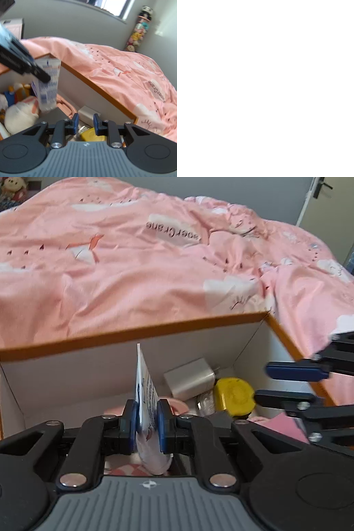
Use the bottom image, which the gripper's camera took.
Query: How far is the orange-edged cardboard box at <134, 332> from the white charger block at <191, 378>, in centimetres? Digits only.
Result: 10.9
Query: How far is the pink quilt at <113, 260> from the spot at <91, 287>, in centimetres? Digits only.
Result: 15.1
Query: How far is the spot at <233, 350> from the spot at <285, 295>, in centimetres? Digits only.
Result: 23.3
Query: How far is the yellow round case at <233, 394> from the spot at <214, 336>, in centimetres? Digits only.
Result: 7.6
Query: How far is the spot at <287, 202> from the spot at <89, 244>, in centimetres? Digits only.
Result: 206.2
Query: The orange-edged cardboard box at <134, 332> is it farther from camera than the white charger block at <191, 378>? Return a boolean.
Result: false
